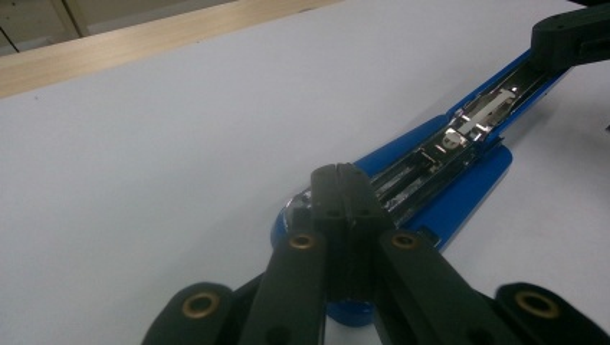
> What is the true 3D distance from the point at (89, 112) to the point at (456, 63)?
approximately 26 cm
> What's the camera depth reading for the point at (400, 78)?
approximately 23 cm
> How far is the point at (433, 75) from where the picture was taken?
approximately 24 cm
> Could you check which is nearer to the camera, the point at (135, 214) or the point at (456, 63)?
the point at (135, 214)
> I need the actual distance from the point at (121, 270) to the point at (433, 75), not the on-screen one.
approximately 23 cm
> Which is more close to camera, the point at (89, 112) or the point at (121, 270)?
the point at (121, 270)
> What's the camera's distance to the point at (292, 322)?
approximately 5 cm
